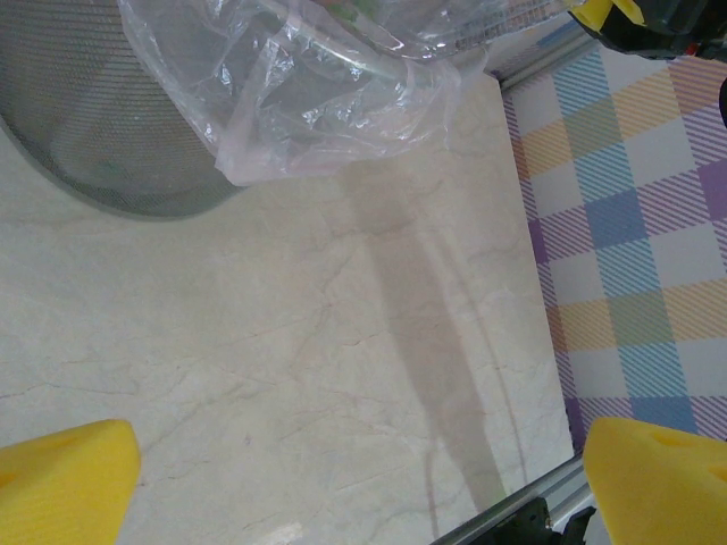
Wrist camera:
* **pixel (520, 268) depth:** 0.766m
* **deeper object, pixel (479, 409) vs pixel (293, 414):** pixel (479, 409)
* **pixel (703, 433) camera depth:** 0.688m
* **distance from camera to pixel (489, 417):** 0.623m
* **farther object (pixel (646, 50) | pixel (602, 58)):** pixel (602, 58)
